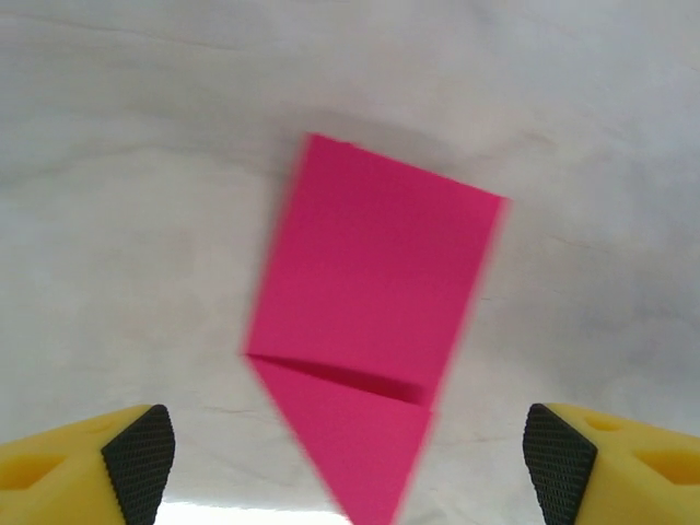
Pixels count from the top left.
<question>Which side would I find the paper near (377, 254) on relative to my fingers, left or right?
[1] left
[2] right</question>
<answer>[2]</answer>
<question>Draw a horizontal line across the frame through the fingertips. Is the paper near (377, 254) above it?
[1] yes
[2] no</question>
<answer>[1]</answer>
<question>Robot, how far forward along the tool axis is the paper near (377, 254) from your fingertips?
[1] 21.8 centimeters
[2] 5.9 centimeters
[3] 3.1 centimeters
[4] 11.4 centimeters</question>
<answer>[4]</answer>
